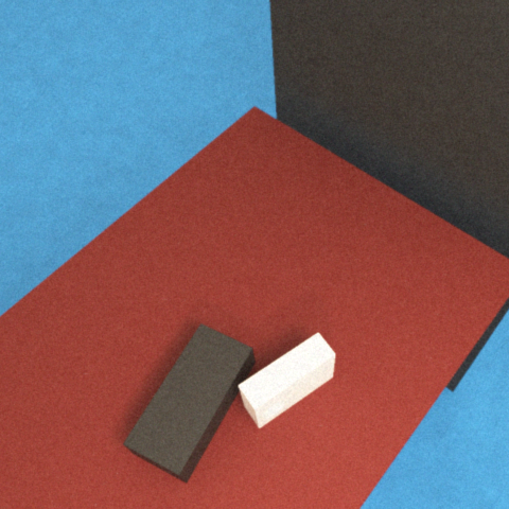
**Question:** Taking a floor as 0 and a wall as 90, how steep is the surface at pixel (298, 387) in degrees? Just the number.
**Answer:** 90

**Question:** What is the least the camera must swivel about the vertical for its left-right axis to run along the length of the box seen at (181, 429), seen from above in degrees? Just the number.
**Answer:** 61

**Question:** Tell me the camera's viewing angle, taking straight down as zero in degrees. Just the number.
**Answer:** 32

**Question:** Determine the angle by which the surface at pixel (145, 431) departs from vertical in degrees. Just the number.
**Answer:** 90

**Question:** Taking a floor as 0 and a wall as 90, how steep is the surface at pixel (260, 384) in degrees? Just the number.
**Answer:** 0

